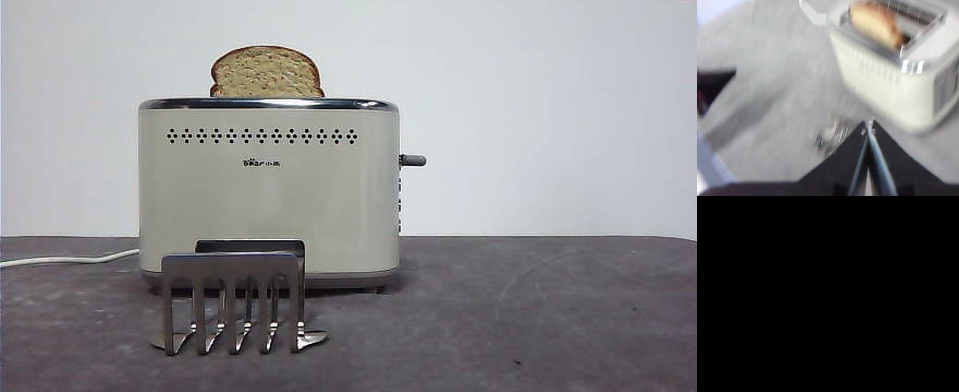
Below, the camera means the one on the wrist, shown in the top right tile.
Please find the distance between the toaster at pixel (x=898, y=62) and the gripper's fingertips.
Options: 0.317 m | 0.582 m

0.317 m

